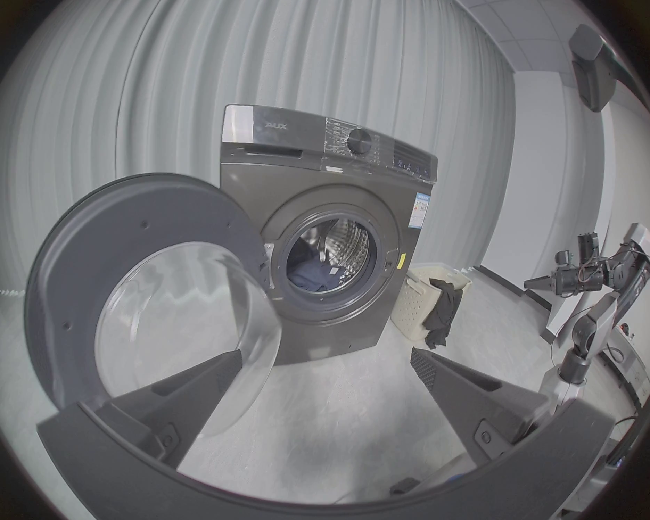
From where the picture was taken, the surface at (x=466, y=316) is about 1.113m away.
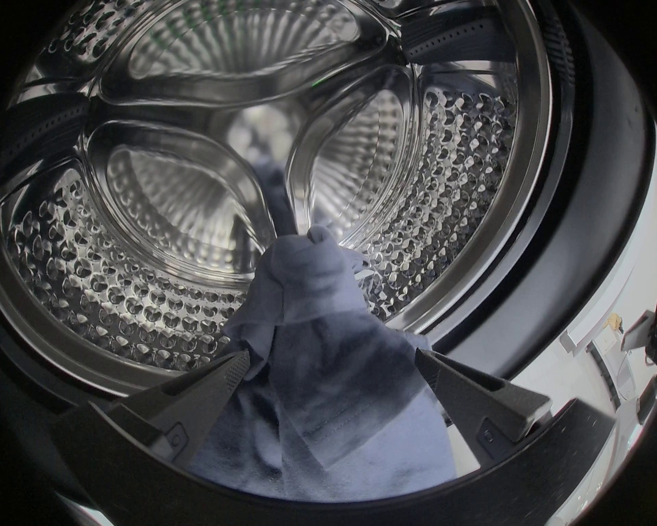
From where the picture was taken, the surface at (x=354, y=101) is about 0.176m away.
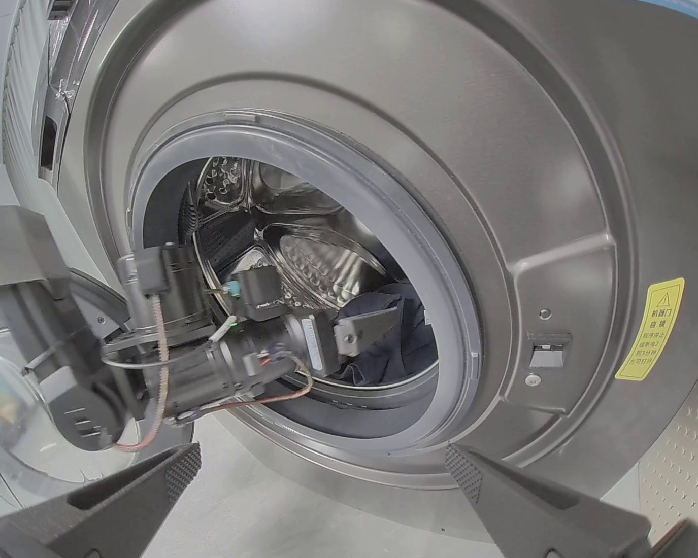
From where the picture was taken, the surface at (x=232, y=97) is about 0.107m away.
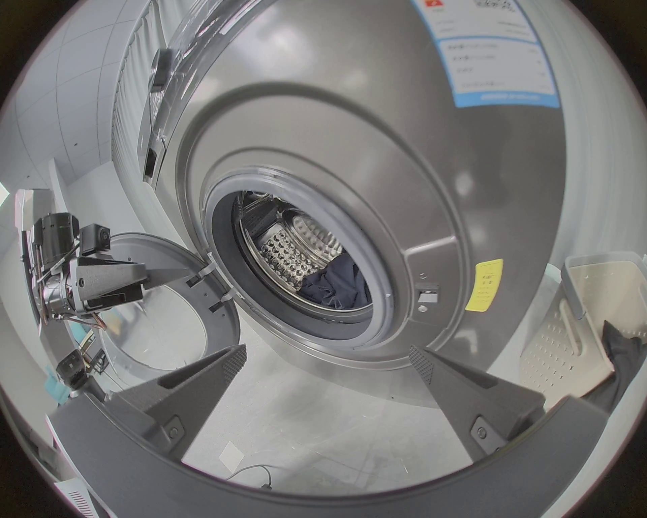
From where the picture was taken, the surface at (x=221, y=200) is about 0.201m away.
